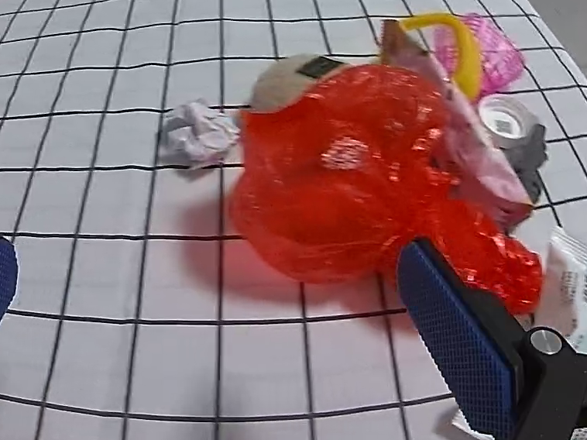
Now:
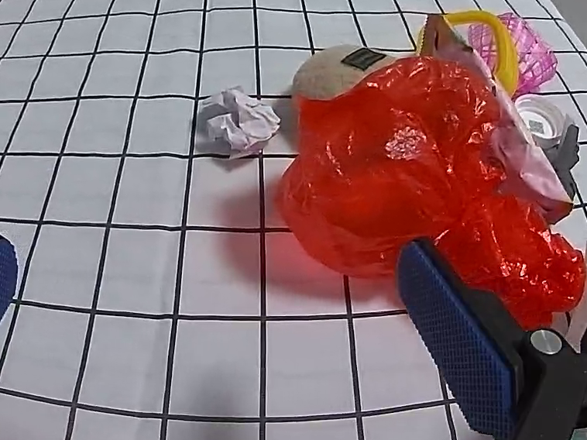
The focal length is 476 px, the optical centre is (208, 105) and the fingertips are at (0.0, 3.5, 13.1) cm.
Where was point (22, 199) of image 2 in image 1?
out of view
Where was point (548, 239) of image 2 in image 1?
[501, 243]
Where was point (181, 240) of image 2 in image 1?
[143, 249]
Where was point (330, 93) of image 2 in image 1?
[281, 103]
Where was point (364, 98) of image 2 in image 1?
[305, 110]
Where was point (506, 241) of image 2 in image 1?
[454, 246]
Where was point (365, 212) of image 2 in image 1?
[305, 221]
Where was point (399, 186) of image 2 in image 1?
[339, 195]
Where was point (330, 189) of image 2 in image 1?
[270, 199]
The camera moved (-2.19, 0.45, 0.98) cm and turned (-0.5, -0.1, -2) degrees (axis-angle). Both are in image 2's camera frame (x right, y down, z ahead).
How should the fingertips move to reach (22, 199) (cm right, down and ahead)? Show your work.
Match in image 1: out of view, so can't triangulate
Depth by eye ≈ 24.8 cm
Right of the camera ≈ -10.3 cm
Down from the camera ≈ 5.2 cm
From the fingertips = (right, down, depth) - fingertips = (-10.3, 5.2, 24.8) - (0.0, 3.5, 13.1) = (-10.3, 1.7, 11.7) cm
Would the fingertips close on that exact spot? no
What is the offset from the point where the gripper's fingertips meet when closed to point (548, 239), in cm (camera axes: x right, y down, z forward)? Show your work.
Match in image 1: (501, 243)
Lens distortion: too large to triangulate
Depth by eye ≈ 15.6 cm
Right of the camera ≈ 14.3 cm
Down from the camera ≈ 5.6 cm
From the fingertips = (right, down, depth) - fingertips = (14.3, 5.6, 15.6) - (0.0, 3.5, 13.1) = (14.3, 2.1, 2.5) cm
Would the fingertips close on that exact spot? no
